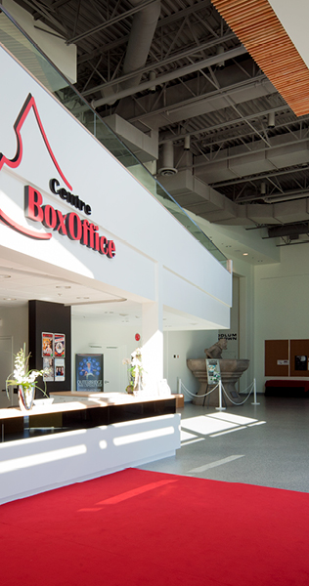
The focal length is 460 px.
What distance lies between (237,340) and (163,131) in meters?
12.5

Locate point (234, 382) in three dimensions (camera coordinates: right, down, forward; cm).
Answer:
(305, 342, 1762)

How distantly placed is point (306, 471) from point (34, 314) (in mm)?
5488

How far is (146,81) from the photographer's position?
29.8 feet

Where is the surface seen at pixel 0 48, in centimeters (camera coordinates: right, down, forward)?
(-136, -216, 406)

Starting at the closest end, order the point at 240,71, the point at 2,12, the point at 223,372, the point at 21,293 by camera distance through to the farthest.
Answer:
the point at 2,12
the point at 21,293
the point at 240,71
the point at 223,372

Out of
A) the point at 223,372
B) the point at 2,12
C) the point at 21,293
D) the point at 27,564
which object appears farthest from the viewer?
the point at 223,372

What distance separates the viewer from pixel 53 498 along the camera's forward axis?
5.12m

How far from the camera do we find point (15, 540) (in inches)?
151

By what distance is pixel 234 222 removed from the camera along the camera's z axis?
16.7 metres

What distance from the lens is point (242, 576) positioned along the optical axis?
3168mm

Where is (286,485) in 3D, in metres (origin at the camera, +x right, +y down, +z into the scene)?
(1.69, 2.48, 5.93)

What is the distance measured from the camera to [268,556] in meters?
3.54

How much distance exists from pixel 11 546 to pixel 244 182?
47.0ft

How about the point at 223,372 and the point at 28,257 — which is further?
the point at 223,372

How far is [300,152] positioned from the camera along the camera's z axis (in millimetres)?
12039

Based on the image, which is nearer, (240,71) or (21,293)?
(21,293)

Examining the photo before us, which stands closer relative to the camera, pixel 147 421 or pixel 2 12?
pixel 2 12

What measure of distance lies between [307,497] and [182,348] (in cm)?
1305

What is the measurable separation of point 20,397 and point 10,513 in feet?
4.49

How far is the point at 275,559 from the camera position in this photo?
347 cm

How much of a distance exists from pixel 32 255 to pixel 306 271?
19.1 metres

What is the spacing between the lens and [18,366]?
5.70 metres
